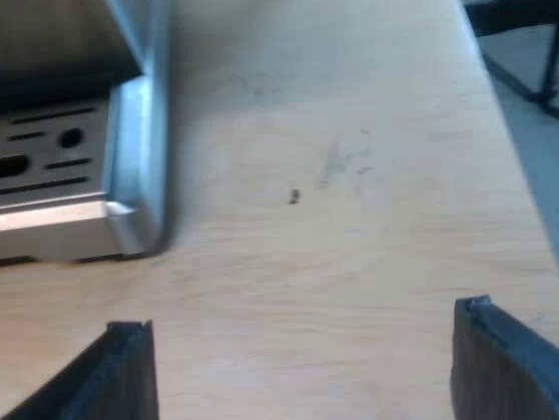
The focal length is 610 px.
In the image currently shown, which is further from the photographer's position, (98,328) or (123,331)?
(98,328)

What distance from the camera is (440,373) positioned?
0.362m

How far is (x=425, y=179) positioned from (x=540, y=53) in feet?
3.806

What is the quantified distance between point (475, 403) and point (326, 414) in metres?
0.270

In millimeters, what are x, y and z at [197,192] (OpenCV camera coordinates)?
(-62, -13, 464)

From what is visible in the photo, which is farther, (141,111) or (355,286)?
(141,111)

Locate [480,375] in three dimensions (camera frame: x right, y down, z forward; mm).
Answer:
(34, 28, 102)

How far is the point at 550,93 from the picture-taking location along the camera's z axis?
4.296 feet

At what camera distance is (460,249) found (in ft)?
1.323

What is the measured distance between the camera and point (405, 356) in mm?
371

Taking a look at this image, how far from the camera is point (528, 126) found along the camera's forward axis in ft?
4.379

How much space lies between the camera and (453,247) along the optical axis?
405mm

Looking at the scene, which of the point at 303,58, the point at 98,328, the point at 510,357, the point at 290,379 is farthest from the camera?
the point at 303,58

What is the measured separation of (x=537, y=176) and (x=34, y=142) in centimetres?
108.9

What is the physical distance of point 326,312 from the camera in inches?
15.53

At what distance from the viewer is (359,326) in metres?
0.386

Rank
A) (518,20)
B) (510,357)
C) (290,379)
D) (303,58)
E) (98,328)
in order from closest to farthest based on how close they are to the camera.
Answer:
(510,357) → (290,379) → (98,328) → (303,58) → (518,20)

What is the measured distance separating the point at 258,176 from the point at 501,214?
0.175 meters

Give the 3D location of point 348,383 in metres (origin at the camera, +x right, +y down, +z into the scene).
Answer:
(0.041, 0.104, 0.368)

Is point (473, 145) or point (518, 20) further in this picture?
point (518, 20)

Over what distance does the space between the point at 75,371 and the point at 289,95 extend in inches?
16.87

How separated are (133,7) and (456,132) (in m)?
0.263

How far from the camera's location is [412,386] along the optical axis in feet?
1.183
